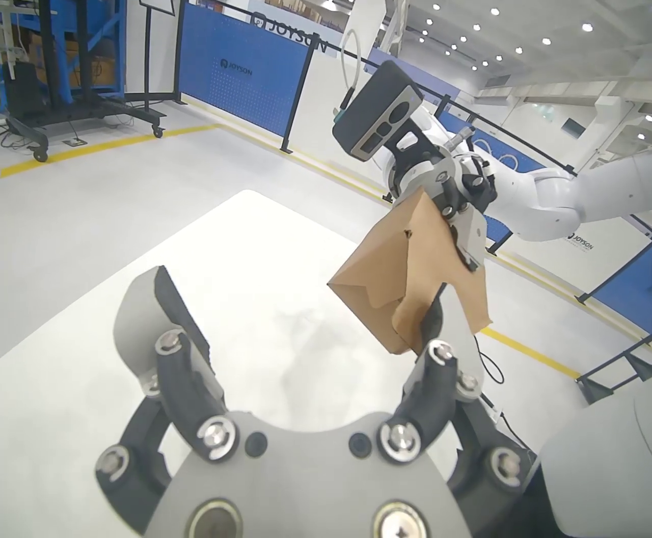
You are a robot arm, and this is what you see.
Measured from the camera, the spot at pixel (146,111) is 2.0 m away.
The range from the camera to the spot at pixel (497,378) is 1.4 m.
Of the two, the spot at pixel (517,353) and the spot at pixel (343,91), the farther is the spot at pixel (343,91).
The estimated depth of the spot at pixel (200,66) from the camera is 2.7 m.
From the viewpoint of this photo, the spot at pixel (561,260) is 2.9 m away.
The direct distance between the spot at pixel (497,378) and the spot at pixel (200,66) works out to 4.1 m.
